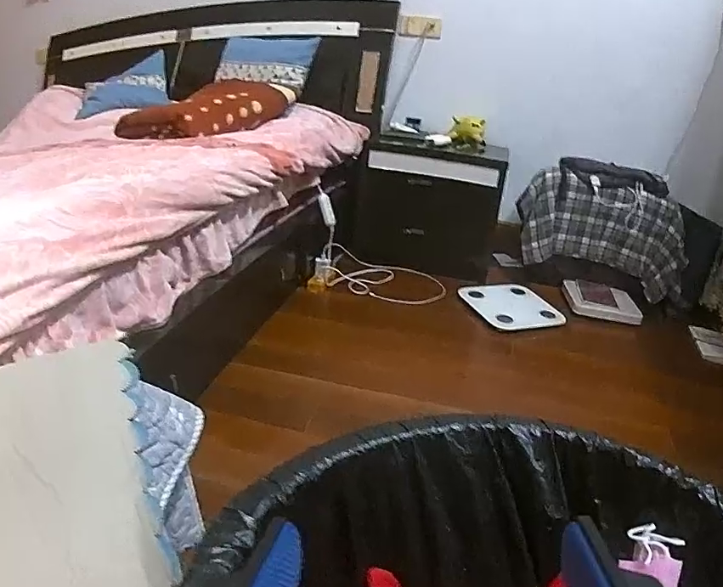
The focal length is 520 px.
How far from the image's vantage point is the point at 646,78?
5.773ft

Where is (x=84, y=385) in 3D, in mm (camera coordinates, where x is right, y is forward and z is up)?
(-225, 375, -62)

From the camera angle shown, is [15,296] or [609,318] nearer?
[15,296]

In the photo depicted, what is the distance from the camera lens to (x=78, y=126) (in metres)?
1.836

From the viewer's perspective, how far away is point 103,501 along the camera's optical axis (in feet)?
0.882

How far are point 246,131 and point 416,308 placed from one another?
0.792m

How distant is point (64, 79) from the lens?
2365mm

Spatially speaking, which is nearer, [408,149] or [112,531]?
[112,531]

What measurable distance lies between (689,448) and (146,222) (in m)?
1.338

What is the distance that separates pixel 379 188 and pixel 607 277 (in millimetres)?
922

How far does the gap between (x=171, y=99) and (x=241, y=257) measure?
139.5cm

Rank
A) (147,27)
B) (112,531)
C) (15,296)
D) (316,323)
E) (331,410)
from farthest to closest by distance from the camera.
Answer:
(147,27)
(316,323)
(331,410)
(15,296)
(112,531)

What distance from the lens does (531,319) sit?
1.627 metres

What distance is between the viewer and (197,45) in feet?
7.021

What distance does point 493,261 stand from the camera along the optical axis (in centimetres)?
207.6

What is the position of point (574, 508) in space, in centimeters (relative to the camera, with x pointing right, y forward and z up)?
(14.3, 30.8, -14.2)

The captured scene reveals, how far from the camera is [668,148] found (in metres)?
1.822

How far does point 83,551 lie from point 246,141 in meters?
1.344

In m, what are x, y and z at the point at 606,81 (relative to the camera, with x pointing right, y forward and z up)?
(0.926, 1.817, 0.902)

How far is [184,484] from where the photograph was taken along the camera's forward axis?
537 millimetres

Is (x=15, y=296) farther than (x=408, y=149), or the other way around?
(x=408, y=149)

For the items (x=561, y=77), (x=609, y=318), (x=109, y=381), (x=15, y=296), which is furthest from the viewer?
(x=561, y=77)

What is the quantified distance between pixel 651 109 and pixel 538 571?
6.736 ft
